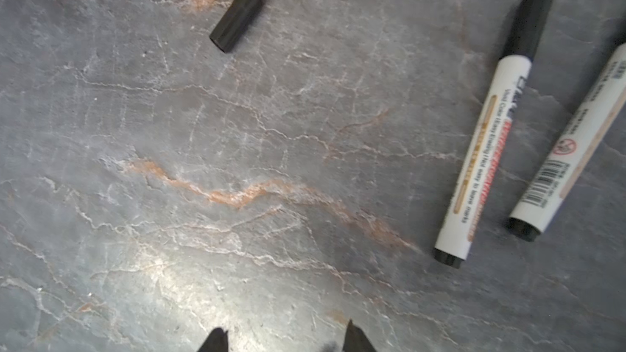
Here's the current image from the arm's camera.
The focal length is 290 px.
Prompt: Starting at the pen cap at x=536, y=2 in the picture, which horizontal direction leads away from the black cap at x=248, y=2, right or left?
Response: right

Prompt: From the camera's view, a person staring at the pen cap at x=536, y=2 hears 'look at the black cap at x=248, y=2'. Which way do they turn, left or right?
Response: left

